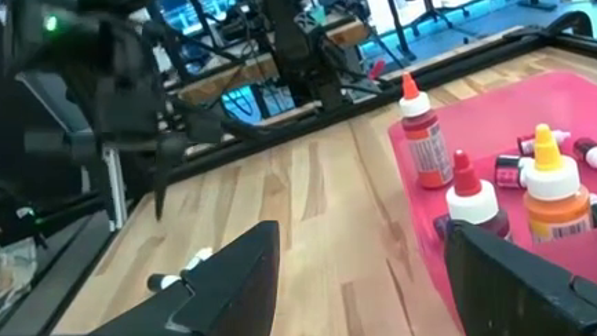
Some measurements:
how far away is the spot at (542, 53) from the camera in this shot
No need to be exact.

0.69 metres

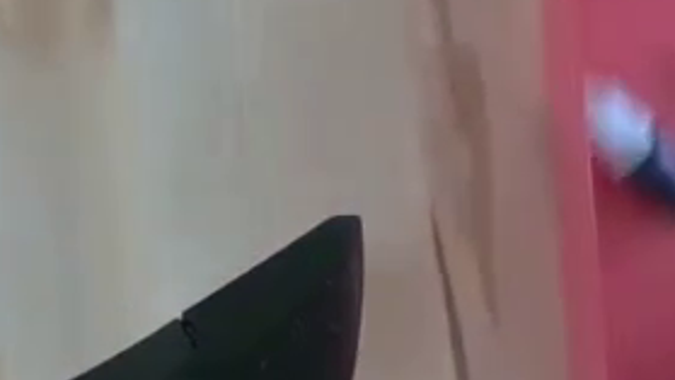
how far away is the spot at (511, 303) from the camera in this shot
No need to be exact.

0.24 metres

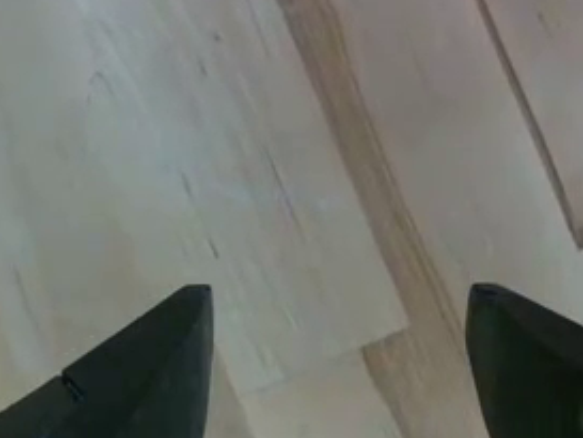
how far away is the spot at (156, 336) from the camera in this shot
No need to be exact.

0.09 metres

